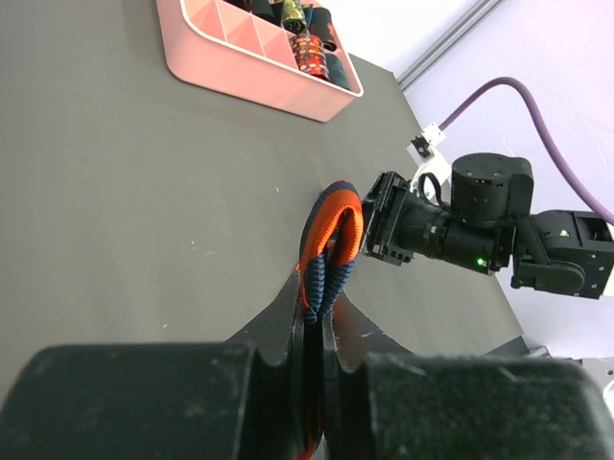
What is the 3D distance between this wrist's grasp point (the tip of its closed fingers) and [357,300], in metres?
0.37

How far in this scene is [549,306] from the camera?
0.77 metres

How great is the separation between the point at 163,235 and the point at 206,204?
0.07 metres

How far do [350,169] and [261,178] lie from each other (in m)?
0.20

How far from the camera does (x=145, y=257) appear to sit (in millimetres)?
356

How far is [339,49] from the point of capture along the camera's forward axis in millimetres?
657

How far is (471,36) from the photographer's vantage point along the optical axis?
2.917 feet

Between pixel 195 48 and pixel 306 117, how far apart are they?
9.08 inches

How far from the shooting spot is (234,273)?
408mm

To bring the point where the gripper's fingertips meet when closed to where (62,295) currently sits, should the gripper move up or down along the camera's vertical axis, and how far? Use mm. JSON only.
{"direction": "down", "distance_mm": 33}

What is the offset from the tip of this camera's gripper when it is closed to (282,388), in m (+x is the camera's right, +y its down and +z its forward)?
(-0.005, 0.001, -0.102)

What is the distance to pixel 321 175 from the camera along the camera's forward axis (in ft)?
1.92

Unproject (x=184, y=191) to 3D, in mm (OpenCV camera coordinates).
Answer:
(-142, -44, 417)

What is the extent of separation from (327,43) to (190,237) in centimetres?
43.7

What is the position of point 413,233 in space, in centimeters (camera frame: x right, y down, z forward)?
(11.3, 0.3, 41.7)

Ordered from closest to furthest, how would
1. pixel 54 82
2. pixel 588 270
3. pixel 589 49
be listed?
pixel 588 270 → pixel 54 82 → pixel 589 49

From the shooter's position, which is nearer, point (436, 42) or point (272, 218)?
point (272, 218)

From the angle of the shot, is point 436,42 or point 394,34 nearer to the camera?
point 394,34

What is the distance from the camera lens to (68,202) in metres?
0.34

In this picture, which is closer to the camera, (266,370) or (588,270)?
(266,370)

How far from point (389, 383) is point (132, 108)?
18.58 inches

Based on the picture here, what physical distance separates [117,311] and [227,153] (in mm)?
244

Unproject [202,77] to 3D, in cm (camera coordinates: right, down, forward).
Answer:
(-14.3, -20.2, 49.0)

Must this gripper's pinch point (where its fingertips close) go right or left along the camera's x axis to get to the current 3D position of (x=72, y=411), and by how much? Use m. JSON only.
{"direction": "left", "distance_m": 0.021}

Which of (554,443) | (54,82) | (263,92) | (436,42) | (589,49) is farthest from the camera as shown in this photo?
(436,42)

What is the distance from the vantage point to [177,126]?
1.488ft

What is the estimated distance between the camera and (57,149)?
35.1 cm
